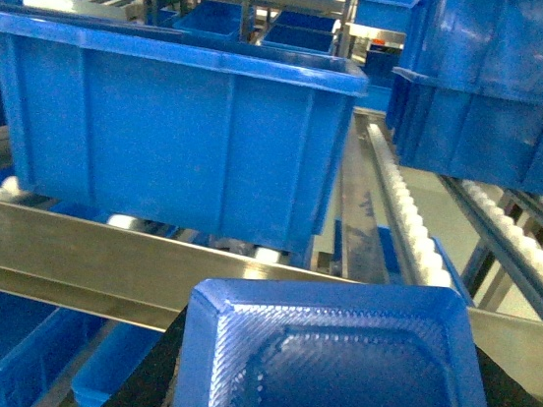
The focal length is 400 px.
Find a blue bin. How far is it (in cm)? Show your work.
Pixel: (101, 143)
Opposite edges: (4, 103), (339, 158)
Size in pixels = √((339 − 4)² + (158 − 103)²) = 339 px
Physical size ≈ 31.1 cm
Depth = focal length × physical size / size in pixels = 400 × 31.1 / 339 = 36.7 cm
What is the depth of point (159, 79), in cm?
33.2
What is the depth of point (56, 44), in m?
0.334
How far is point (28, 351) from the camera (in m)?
0.690
